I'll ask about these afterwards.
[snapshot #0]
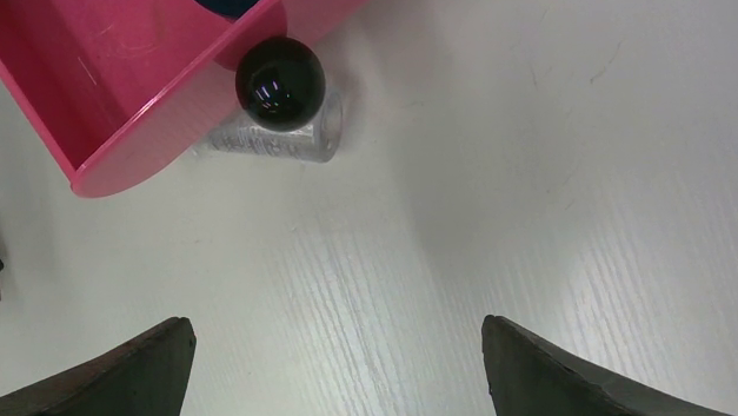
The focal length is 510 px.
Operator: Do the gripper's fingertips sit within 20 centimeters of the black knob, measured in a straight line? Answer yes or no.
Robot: yes
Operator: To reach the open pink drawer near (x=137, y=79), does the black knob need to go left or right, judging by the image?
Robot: left
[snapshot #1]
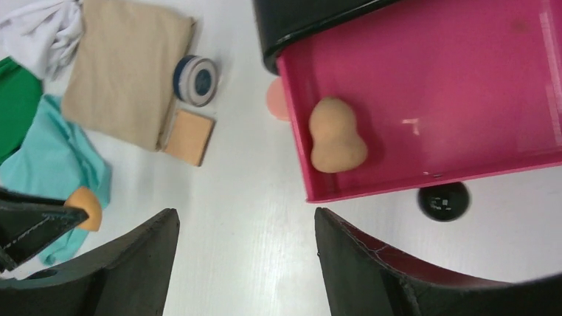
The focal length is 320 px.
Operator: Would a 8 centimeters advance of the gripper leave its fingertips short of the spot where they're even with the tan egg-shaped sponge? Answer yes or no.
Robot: yes
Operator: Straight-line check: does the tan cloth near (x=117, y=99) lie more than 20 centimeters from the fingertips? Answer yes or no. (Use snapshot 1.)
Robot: yes
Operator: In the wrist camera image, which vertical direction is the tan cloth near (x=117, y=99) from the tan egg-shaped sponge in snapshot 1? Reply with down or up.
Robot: up
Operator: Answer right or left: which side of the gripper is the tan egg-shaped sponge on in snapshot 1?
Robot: left
